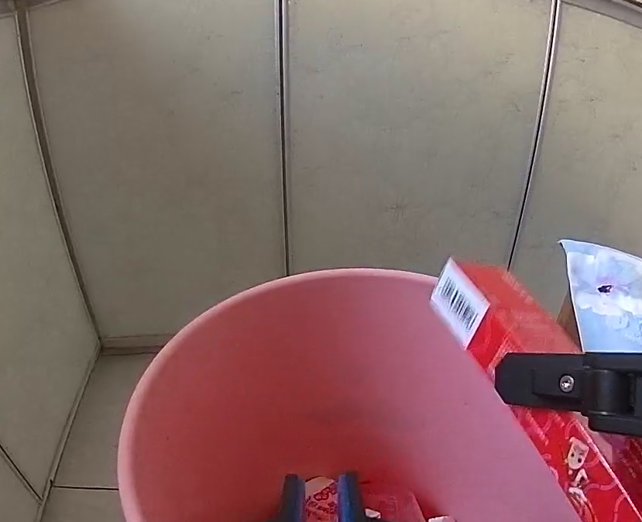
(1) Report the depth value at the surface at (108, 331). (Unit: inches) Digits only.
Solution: 33.8
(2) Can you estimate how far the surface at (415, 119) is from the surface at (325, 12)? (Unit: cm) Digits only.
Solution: 20.6
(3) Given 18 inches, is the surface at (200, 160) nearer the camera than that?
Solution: Nope
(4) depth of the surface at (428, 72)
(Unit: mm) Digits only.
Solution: 649
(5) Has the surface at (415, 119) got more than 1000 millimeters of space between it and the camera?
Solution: Nope
